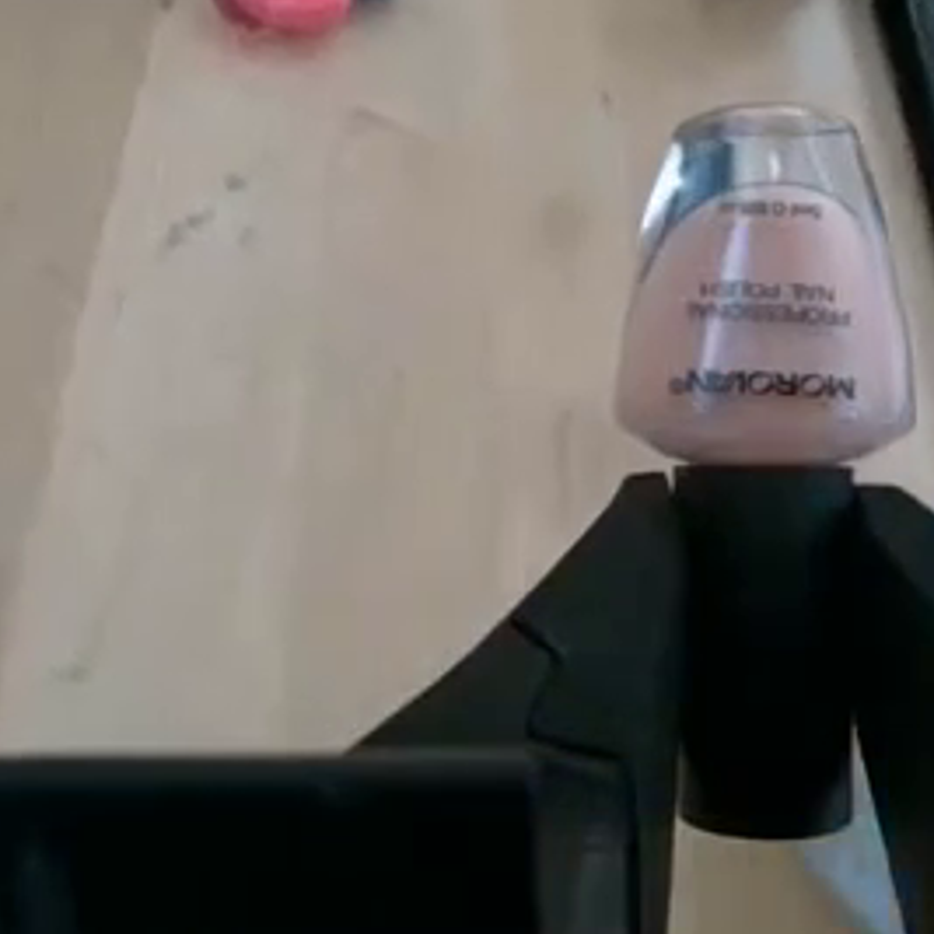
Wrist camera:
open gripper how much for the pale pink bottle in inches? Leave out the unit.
0.9
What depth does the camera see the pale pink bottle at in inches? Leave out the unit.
3.8
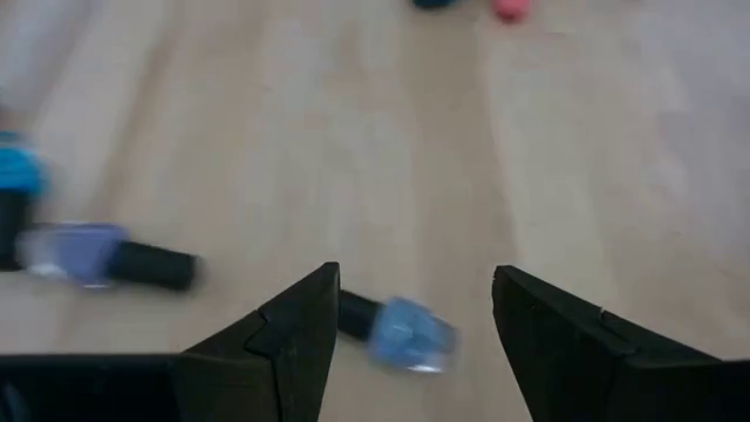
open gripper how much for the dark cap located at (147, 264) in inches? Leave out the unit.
0.6
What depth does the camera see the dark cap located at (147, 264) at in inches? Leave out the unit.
5.8
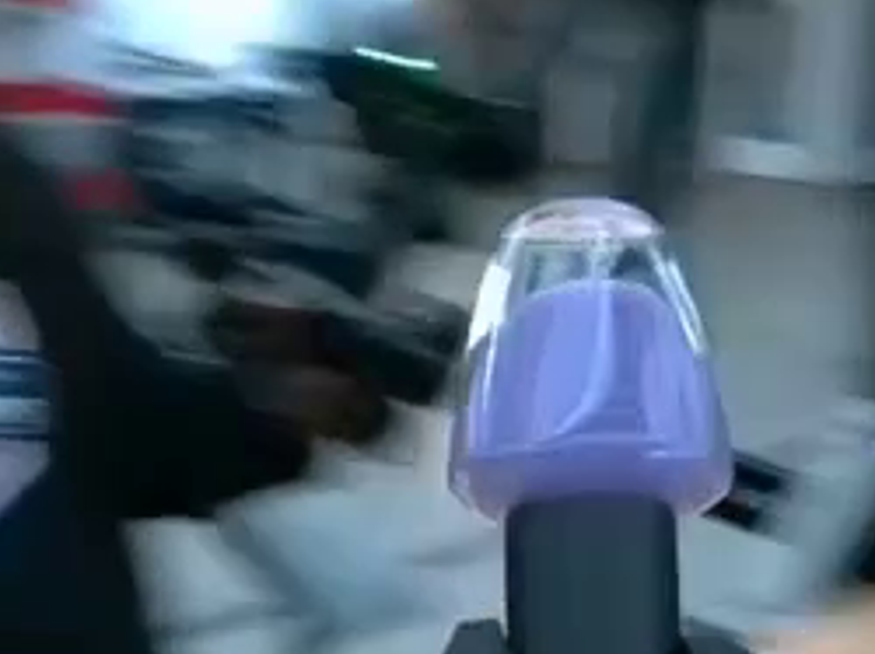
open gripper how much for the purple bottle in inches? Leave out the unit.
0.9
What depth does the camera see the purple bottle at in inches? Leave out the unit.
4.0
